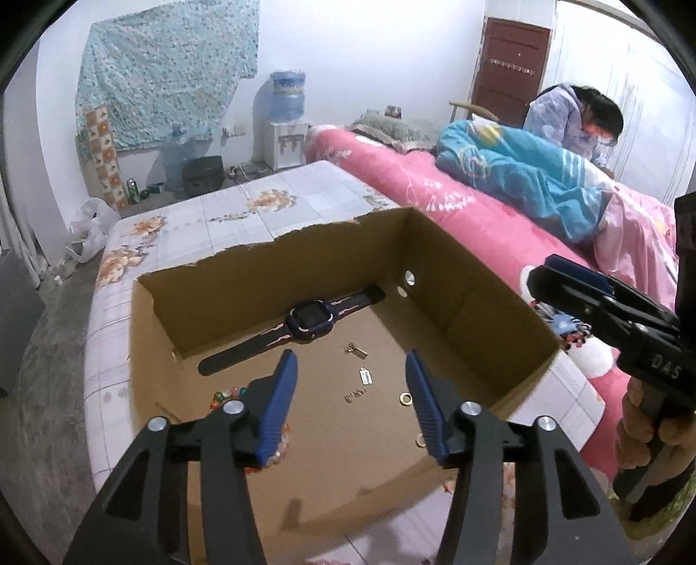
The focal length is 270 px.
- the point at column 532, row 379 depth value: 17.6 cm.
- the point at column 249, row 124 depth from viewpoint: 156.7 cm.
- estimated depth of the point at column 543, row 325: 18.1 cm.
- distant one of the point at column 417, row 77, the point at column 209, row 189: The point at column 417, row 77.
